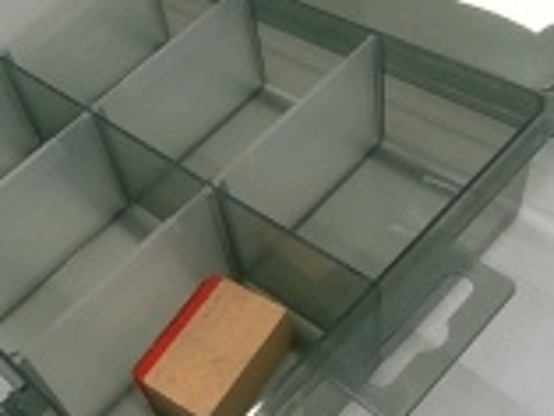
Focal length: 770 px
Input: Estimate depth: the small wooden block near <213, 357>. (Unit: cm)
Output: Approx. 18.5 centimeters
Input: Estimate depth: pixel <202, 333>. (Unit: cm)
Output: Approx. 18.9 centimeters
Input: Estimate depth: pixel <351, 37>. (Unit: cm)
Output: Approx. 22.0 centimeters
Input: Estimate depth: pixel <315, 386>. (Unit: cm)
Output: Approx. 15.7 centimeters
